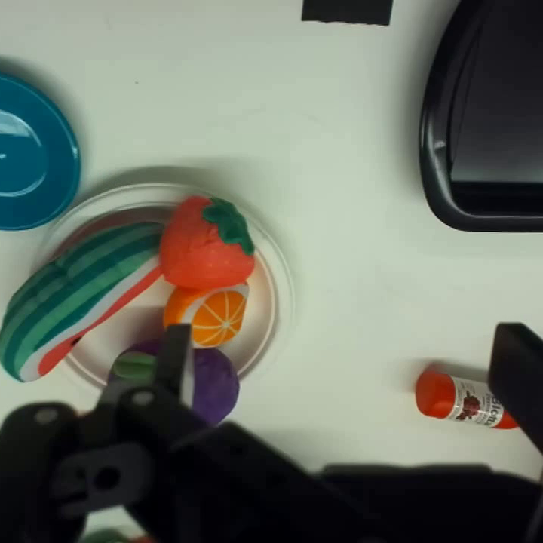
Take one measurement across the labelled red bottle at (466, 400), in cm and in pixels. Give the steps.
True span ≈ 3.0 cm
Edges: (462, 420), (472, 380)
Apparent span = sqrt((472 - 462)^2 + (420 - 380)^2) = 41 px
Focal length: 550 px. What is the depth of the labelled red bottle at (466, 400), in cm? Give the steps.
Distance = focal length * true span / apparent span = 550 * 3.0 / 41 = 40.2 cm
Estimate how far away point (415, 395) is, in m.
0.438
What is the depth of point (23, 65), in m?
0.319
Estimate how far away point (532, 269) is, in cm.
39.7
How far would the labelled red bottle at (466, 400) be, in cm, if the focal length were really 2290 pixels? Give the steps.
Distance = focal length * true span / apparent span = 2290 * 3.0 / 41 = 167.6 cm
